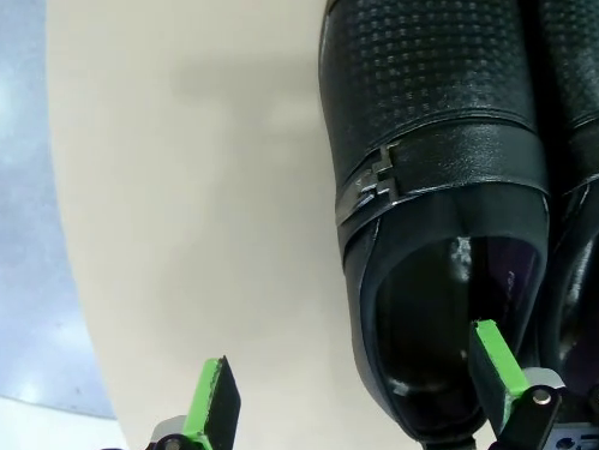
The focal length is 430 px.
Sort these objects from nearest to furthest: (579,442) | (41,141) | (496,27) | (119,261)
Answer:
(579,442) → (496,27) → (119,261) → (41,141)

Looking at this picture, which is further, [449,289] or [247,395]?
[247,395]

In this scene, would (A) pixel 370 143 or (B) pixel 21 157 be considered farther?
(B) pixel 21 157

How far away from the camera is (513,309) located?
0.515 ft

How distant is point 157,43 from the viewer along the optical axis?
20.2cm

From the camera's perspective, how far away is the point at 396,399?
17.9 cm

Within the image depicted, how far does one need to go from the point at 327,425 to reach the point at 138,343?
0.140 metres

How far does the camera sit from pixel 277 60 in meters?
0.204

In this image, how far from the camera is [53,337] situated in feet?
4.200

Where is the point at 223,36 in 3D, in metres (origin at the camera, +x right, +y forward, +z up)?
(-0.039, 0.200, 0.094)

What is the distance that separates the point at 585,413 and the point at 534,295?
0.232ft

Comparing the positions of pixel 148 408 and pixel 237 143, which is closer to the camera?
pixel 237 143

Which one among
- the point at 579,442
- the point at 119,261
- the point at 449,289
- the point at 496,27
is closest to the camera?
the point at 579,442

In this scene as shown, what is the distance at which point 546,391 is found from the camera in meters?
0.088

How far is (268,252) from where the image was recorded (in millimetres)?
238

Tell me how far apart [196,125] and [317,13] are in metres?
0.083

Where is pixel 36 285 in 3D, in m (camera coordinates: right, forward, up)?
(-0.851, 1.218, -0.191)

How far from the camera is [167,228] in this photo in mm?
235

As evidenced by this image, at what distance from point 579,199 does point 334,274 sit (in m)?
0.138

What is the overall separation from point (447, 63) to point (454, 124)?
0.027 metres

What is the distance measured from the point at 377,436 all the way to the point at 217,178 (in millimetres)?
212

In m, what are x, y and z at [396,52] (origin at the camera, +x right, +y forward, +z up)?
(0.037, 0.157, 0.067)

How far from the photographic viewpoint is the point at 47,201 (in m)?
1.125
